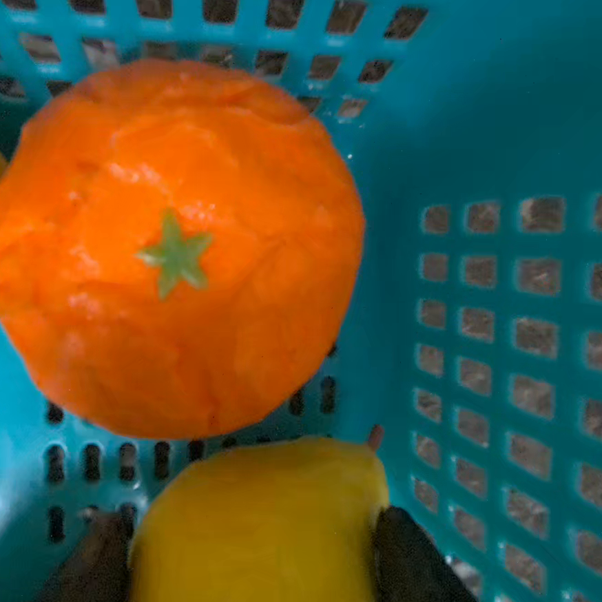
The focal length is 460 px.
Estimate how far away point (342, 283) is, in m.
0.08
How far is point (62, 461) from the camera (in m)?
0.12
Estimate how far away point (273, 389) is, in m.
0.08
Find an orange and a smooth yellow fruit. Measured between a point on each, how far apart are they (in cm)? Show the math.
Orange: pixel (177, 211), depth ≈ 6.6 cm
Smooth yellow fruit: pixel (250, 589), depth ≈ 7.3 cm
Offset across the image ≈ 5.6 cm
Depth offset = 7.3 - 6.6 = 0.7 cm
Total distance = √(offset across the image² + depth offset²) = √(5.6² + 0.7²) = 5.6 cm
